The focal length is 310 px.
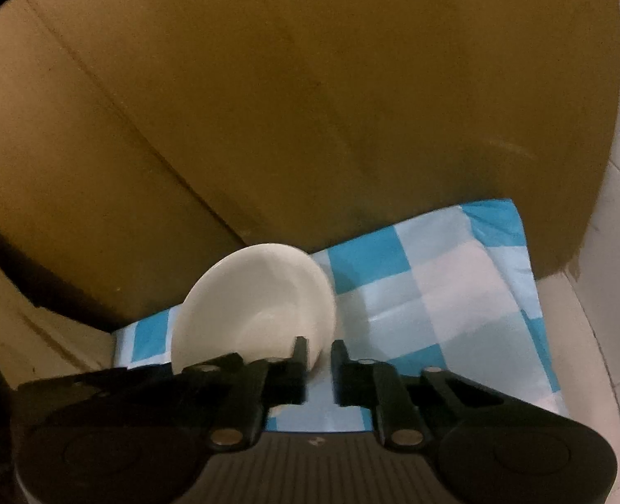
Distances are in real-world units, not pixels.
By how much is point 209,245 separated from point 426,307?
0.17 meters

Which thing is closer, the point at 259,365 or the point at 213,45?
the point at 259,365

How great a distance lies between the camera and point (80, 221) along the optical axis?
0.639 feet

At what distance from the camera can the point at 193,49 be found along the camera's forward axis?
4.88 inches

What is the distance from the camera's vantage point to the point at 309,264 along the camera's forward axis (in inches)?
6.60

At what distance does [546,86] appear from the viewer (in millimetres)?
142

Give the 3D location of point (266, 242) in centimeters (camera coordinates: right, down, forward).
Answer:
(-3.3, -0.8, 23.3)

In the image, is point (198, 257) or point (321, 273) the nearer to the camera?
point (321, 273)

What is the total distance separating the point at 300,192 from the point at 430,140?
0.303 feet

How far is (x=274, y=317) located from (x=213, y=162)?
0.10 meters

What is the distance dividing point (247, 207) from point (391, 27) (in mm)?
147

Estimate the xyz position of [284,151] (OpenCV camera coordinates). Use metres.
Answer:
(-0.016, -0.061, 0.178)

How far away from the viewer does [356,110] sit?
0.532 ft

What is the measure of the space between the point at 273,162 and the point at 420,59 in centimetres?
10.8

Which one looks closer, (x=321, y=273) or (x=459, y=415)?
(x=459, y=415)

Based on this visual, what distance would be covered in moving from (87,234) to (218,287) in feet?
0.44

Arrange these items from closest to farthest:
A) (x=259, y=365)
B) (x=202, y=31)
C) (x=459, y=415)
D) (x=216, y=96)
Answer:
(x=459, y=415) < (x=259, y=365) < (x=202, y=31) < (x=216, y=96)

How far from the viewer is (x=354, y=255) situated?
0.23 m

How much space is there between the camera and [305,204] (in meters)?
0.21

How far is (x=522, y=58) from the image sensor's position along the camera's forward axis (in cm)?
13.0

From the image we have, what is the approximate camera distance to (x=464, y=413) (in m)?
0.06

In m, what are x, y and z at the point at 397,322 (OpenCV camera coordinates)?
(0.054, 0.043, 0.180)

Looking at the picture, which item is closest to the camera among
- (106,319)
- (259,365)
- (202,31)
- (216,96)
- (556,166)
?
(259,365)
